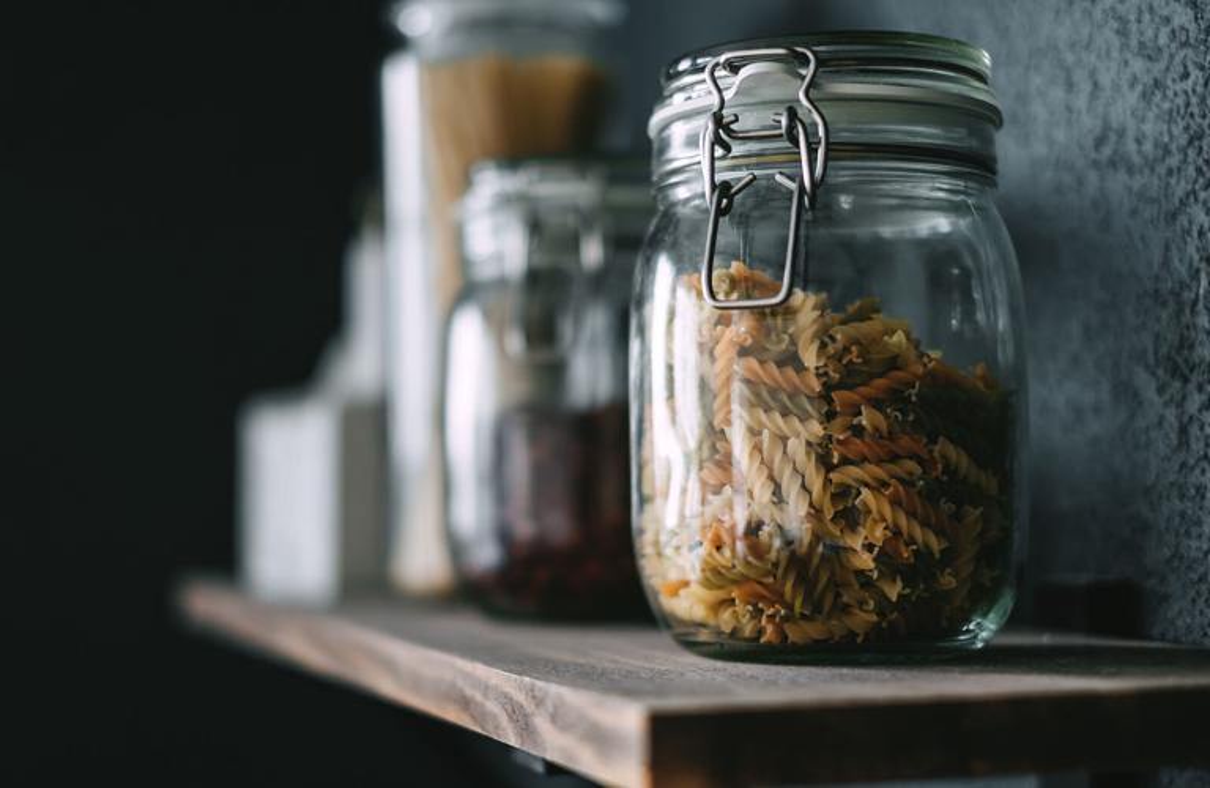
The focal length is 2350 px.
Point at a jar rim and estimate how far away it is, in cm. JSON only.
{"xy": [849, 74], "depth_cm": 65.4}
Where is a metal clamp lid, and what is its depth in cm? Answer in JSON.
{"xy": [782, 130], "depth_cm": 64.9}
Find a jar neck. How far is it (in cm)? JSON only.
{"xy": [845, 177], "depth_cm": 66.0}
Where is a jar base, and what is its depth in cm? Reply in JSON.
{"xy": [837, 651], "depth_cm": 63.6}
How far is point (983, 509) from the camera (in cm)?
64.7
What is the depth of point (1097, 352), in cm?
72.9
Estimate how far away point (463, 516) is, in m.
0.86
